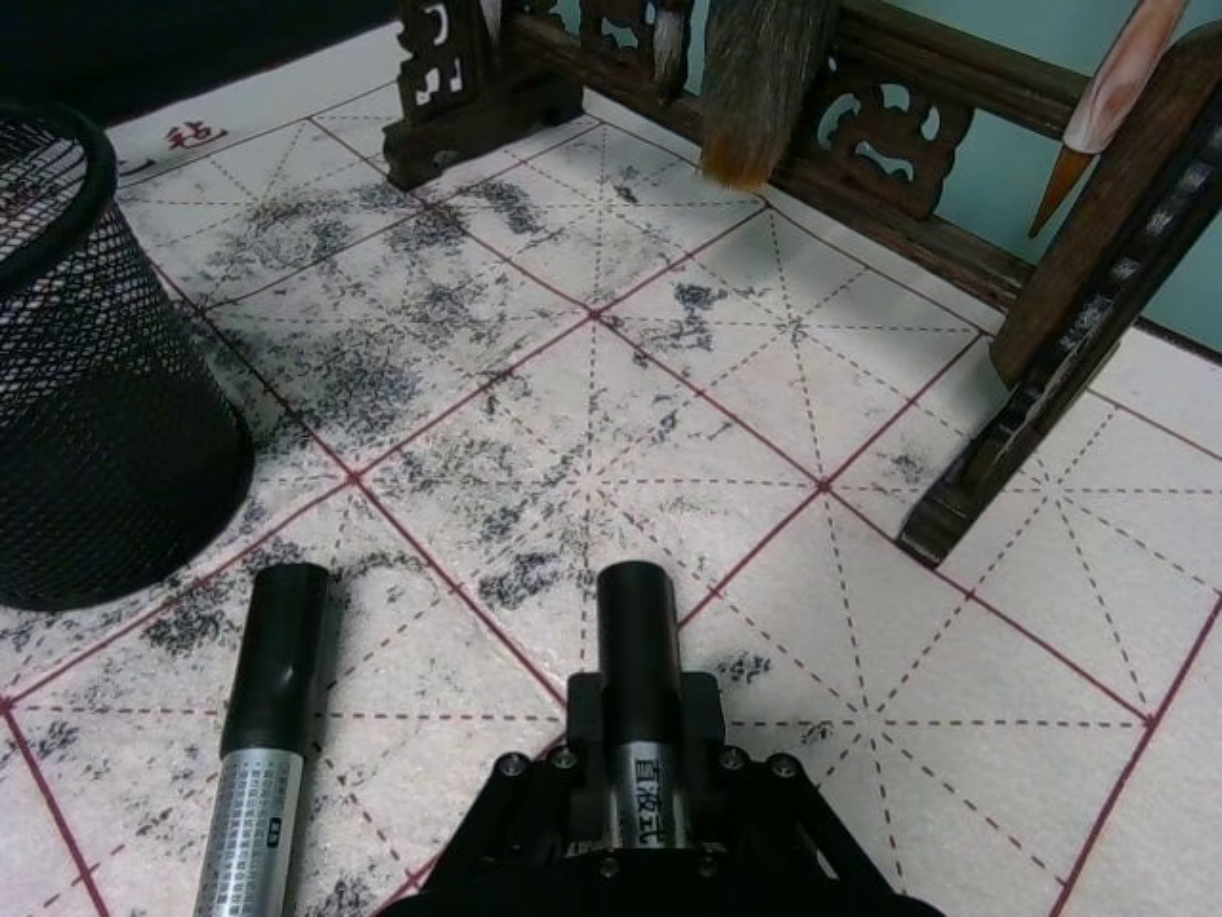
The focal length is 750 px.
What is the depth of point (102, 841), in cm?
16.4
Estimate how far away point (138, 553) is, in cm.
19.4
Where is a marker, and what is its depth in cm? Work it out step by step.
Position in the image: (264, 736)
Opposite edges: (222, 735), (306, 748)
Size in the image = √((306 − 222)² + (748 − 735)²) = 85 px
Real size ≈ 1.8 cm
Distance from the camera = focal length × real size / size in the image = 750 × 1.8 / 85 = 15.9 cm
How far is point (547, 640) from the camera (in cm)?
19.5
